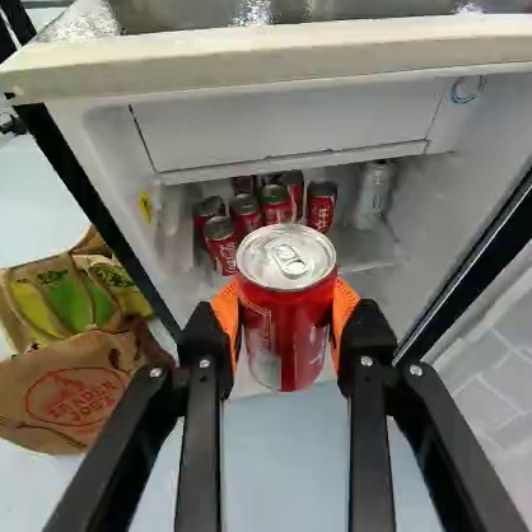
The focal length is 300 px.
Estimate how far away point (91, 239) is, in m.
0.741
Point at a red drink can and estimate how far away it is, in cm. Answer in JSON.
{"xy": [287, 336], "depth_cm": 16.9}
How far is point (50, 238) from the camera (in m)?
1.154
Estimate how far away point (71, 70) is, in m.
0.183
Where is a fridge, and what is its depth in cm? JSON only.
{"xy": [309, 56], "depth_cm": 20.1}
